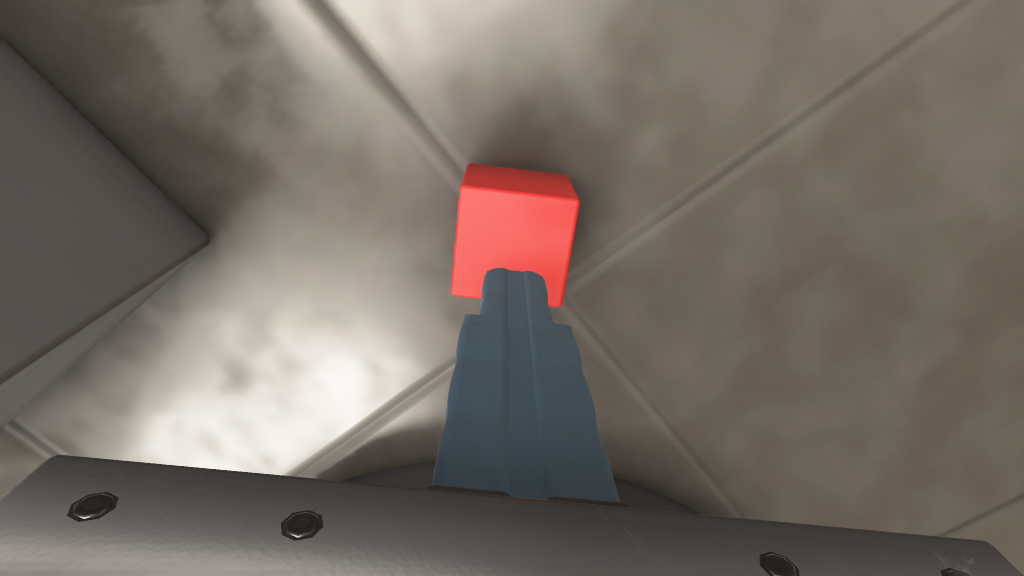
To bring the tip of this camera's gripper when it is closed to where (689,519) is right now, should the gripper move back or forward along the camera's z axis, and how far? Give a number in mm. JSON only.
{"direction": "back", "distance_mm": 131}

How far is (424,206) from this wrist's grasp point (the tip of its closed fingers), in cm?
10.0

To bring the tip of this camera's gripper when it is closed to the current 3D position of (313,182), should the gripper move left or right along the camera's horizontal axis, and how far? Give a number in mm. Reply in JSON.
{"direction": "left", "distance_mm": 97}

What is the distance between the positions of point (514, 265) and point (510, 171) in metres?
0.051

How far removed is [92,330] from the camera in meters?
0.229

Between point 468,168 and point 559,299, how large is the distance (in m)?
0.074

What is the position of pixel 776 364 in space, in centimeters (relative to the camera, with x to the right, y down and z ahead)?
(15.0, 4.3, 32.5)

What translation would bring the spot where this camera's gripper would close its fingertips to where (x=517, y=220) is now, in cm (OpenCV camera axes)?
(0.2, -3.3, 3.0)

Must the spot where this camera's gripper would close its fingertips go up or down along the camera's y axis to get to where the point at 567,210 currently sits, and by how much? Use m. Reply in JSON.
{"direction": "up", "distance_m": 0.037}

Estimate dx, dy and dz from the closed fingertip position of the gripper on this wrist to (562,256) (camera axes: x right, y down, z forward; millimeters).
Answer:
(22, -18, 36)

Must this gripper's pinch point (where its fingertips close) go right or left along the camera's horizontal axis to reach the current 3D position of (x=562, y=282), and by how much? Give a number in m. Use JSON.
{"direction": "right", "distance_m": 0.022}

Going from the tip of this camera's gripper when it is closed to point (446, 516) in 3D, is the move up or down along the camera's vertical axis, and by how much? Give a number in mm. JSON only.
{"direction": "down", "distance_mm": 24}

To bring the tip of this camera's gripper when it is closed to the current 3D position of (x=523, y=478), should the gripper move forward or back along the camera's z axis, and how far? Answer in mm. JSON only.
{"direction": "back", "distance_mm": 110}

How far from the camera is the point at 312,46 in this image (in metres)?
0.257

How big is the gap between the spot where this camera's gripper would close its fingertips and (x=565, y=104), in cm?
11.2

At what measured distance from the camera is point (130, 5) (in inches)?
9.84

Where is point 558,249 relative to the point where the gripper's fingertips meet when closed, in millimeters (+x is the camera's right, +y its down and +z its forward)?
(20, -21, 35)

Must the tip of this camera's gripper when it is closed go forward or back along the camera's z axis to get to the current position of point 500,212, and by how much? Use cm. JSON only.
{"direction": "forward", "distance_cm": 2.8}

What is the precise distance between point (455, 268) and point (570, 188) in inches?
2.43

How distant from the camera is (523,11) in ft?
0.828
